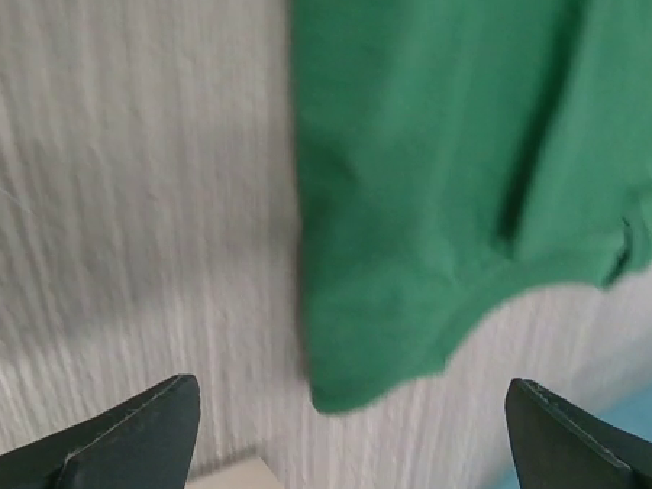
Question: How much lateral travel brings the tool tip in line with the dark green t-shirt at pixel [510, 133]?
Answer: 6.2 centimetres to the right

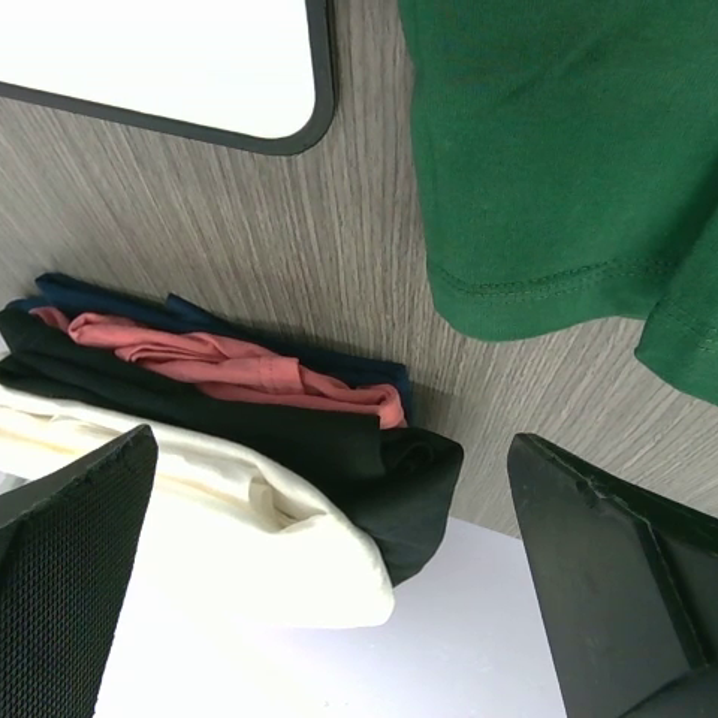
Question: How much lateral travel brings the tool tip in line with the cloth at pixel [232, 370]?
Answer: 5.1 centimetres to the left

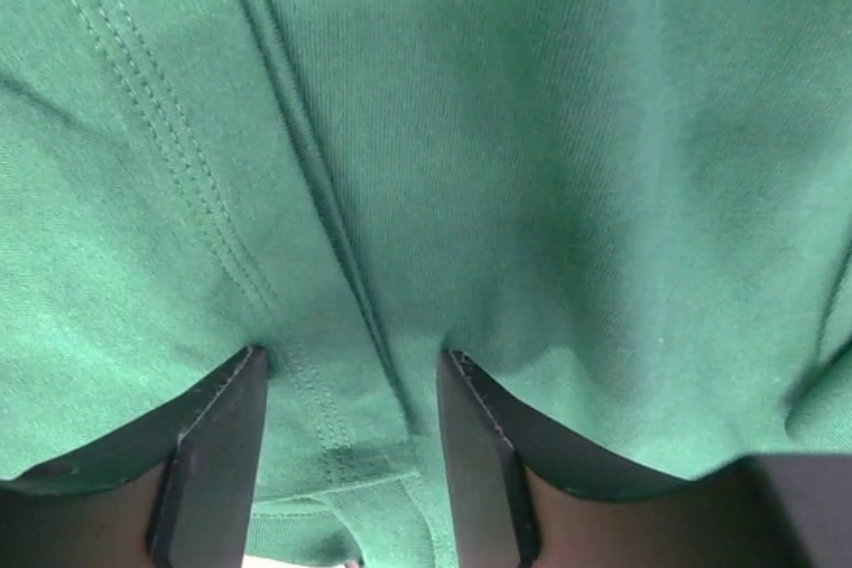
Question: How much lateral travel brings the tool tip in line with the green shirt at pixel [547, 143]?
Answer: 3.9 centimetres to the right

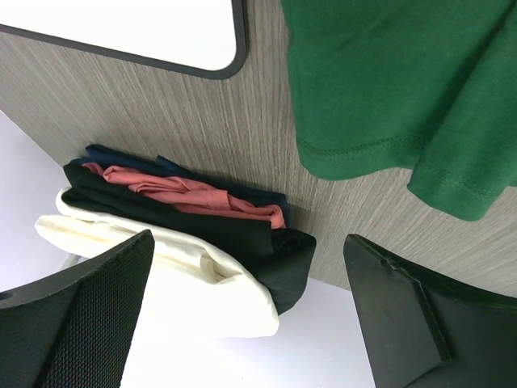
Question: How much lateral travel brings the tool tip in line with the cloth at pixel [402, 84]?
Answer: 6.4 centimetres to the right

